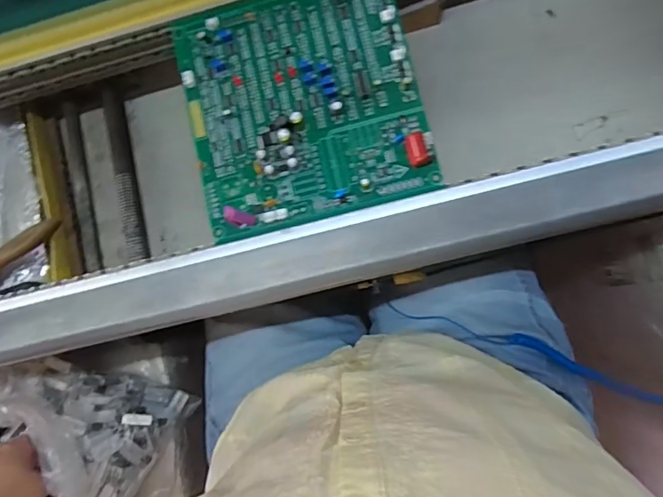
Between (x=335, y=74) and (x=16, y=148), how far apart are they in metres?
0.337

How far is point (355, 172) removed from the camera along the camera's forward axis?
37.5 cm

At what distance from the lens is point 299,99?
38.4 centimetres

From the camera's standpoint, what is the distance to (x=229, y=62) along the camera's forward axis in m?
0.392

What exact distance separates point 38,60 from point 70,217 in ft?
0.495

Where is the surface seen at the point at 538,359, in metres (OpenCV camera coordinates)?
(0.196, 0.104, 0.484)

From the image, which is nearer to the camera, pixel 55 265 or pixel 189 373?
pixel 55 265

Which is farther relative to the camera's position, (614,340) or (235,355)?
(614,340)

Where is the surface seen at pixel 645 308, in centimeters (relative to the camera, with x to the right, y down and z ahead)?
(39.0, 7.4, 63.5)

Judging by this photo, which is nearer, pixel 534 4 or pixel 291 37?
pixel 291 37

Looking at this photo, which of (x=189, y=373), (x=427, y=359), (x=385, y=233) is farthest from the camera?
(x=189, y=373)

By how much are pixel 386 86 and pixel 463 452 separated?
0.257 metres

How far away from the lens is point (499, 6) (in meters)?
0.468

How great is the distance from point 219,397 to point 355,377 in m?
0.181

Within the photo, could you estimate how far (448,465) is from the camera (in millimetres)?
272

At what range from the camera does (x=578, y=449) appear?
0.314 metres

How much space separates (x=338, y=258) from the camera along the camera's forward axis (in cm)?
36.5

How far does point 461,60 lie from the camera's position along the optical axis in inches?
18.84

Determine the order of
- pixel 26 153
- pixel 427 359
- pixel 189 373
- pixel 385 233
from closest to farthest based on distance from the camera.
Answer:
pixel 385 233, pixel 427 359, pixel 26 153, pixel 189 373

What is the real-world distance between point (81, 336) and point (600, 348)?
0.701 metres

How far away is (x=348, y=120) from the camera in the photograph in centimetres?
38.0

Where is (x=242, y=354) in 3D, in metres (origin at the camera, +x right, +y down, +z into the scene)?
(-0.094, 0.109, 0.524)

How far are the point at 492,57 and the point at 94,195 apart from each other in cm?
41.6
